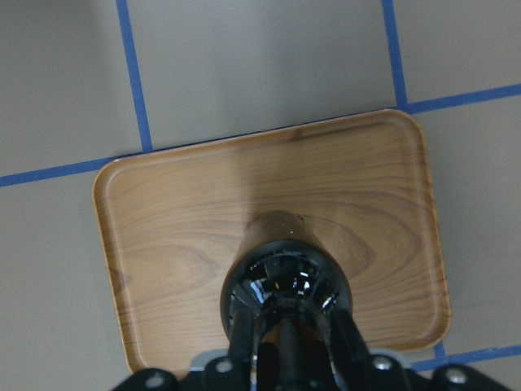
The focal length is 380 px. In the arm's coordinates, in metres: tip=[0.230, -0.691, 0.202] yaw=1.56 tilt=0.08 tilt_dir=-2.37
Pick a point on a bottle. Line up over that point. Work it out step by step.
Bottle: at (285, 285)
Where the gripper would land: (287, 246)
Error right in the image ≈ -0.003 m
Error up in the image ≈ 0.017 m (measured parallel to the ground, though from here the point appears below the landing spot)
Image right, in the arm's axes = (cos(yaw), sin(yaw)) = (cos(1.56), sin(1.56)) = (0.011, 1.000)
Image up, in the arm's axes = (-sin(yaw), cos(yaw)) = (-1.000, 0.011)
Move = error right · image right + error up · image up = -0.003 · (0.011, 1.000) + 0.017 · (-1.000, 0.011) = (-0.017, -0.003) m
Target = tip + move = (0.230, -0.691) + (-0.017, -0.003) = (0.213, -0.694) m
Distance to move = √((-0.017)² + (-0.003)²) = 0.017 m
Lined up before the move (within 0.02 m)? 0.017 < 0.02, so yes
